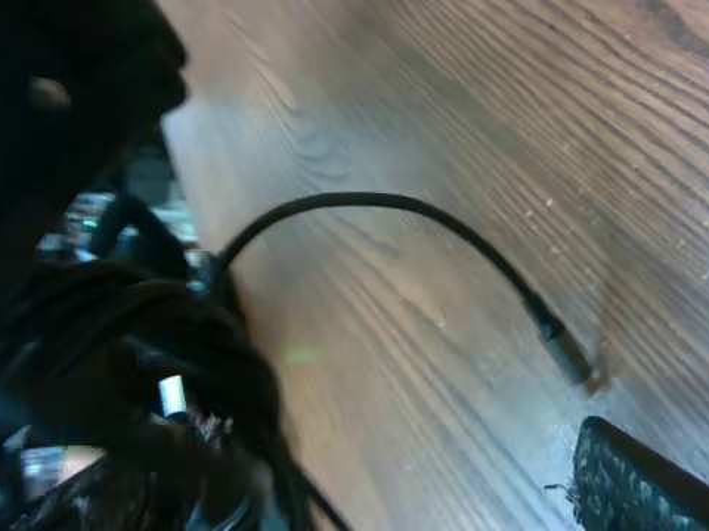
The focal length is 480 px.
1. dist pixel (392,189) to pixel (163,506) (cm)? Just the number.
22.4
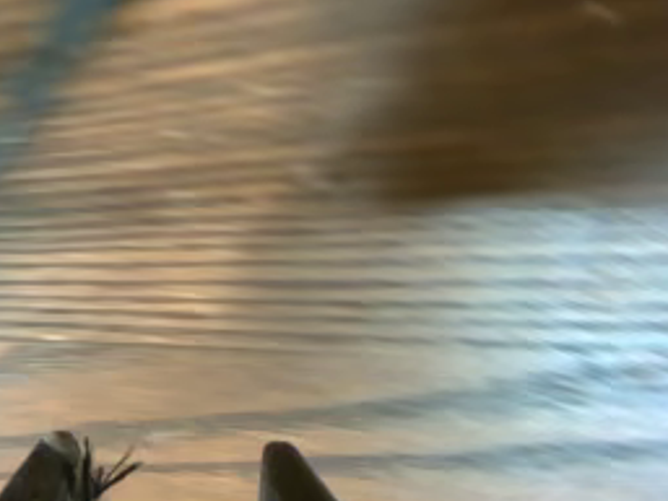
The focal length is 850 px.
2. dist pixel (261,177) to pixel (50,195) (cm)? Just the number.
4.1
